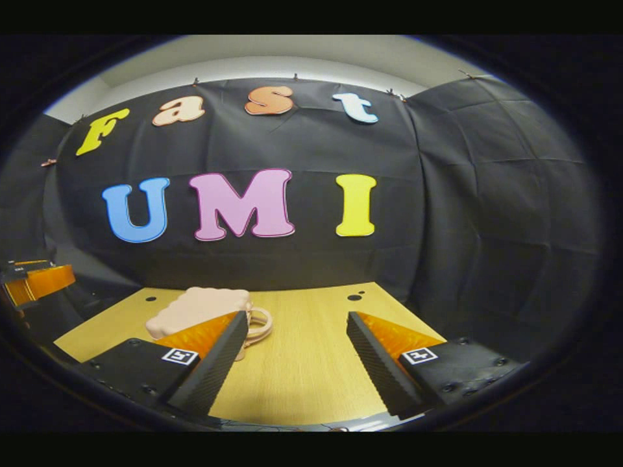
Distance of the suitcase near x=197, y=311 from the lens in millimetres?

368

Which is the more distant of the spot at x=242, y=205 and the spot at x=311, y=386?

spot at x=242, y=205

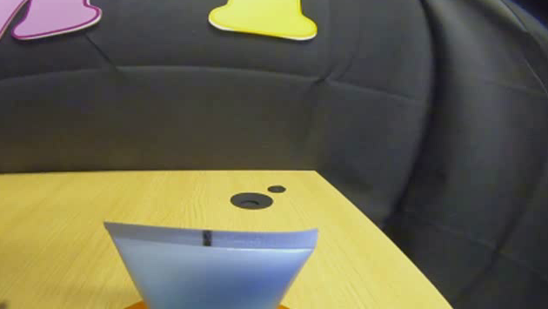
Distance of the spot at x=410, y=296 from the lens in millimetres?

200

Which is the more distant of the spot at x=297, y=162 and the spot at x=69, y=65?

spot at x=297, y=162

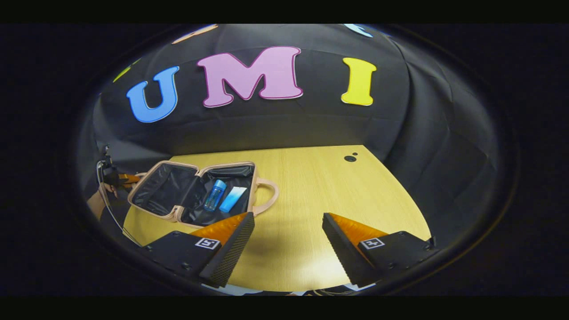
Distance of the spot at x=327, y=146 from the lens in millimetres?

625

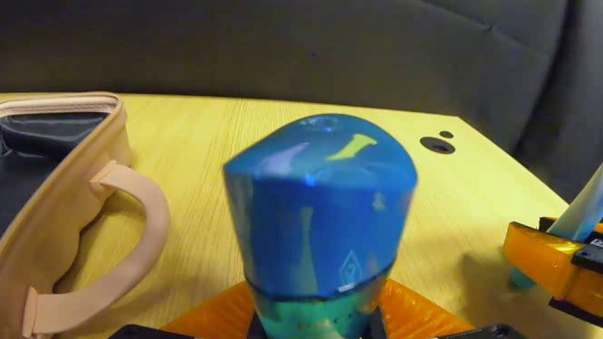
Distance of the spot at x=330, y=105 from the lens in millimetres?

481

